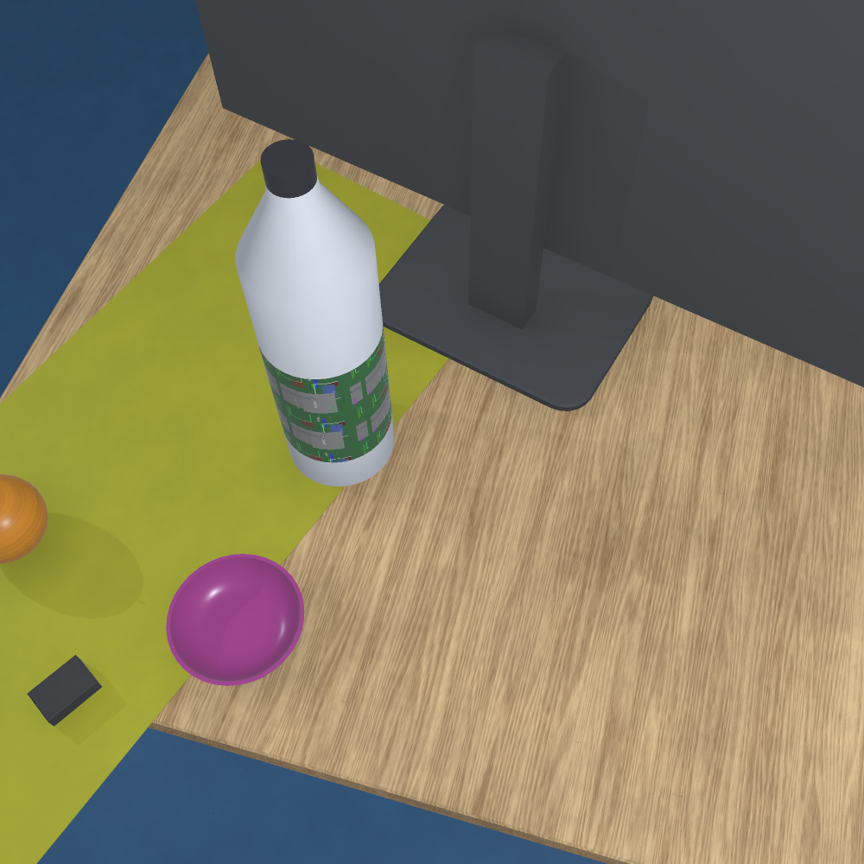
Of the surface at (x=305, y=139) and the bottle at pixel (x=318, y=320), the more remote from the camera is the surface at (x=305, y=139).
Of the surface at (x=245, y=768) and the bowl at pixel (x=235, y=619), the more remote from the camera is the surface at (x=245, y=768).
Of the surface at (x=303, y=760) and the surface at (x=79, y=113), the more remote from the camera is the surface at (x=79, y=113).
